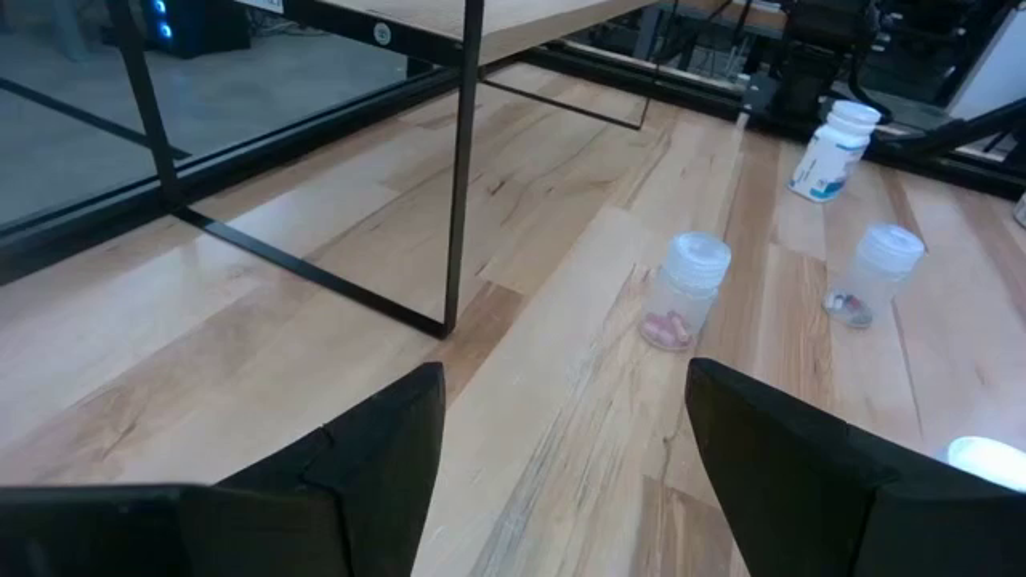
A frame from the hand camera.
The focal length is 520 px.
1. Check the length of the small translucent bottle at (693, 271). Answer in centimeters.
6.7 cm
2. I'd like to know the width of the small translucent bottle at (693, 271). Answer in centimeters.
3.2 cm
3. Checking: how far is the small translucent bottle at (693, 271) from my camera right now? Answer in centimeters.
26.7 cm
